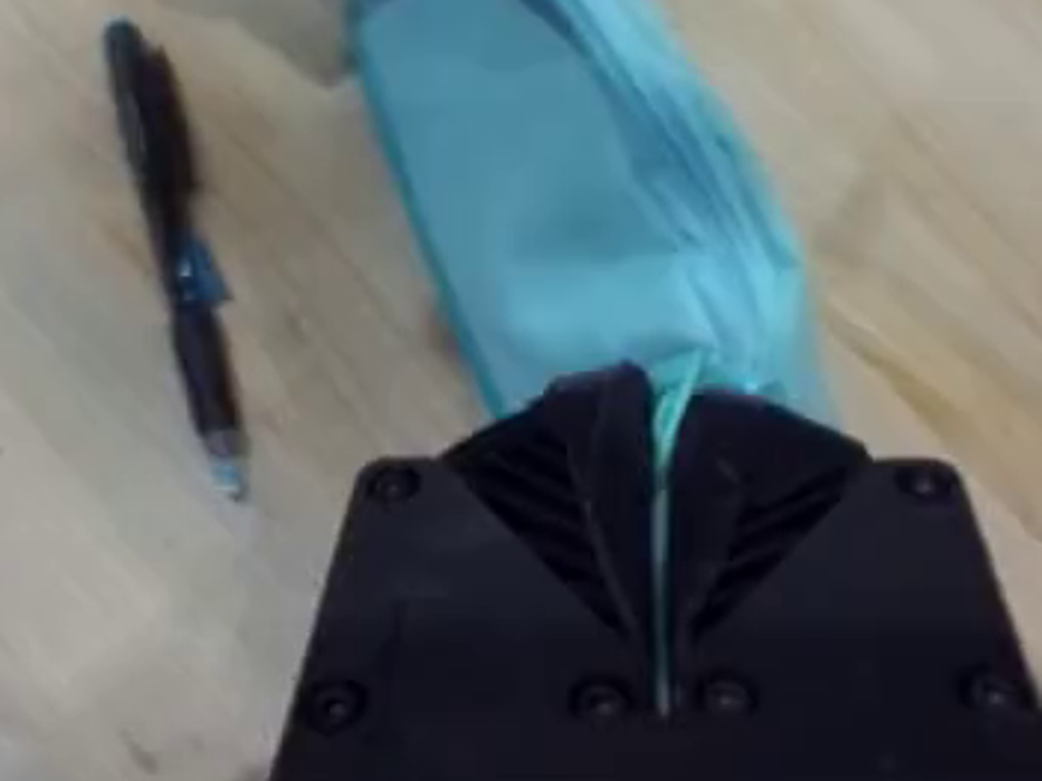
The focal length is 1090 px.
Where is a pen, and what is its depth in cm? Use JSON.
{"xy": [152, 126], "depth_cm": 30.9}
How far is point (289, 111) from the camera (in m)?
0.32
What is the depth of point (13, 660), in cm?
27.3
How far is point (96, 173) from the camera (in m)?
0.31
